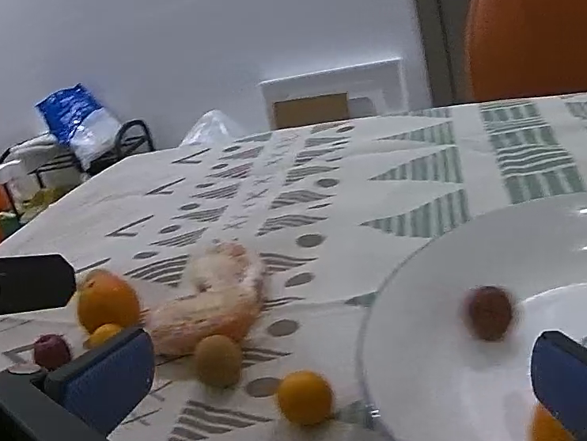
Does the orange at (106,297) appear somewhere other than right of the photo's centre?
yes
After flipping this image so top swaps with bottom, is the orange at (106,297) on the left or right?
left
